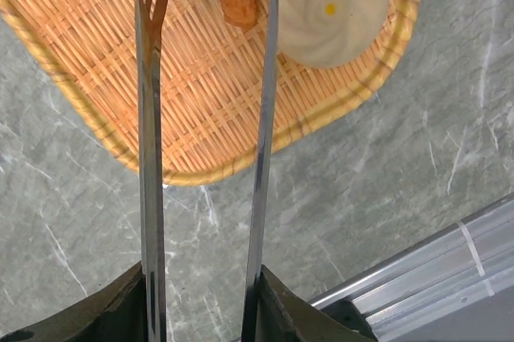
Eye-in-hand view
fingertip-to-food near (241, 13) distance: 13.9 cm
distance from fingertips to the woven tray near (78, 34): 15.7 cm
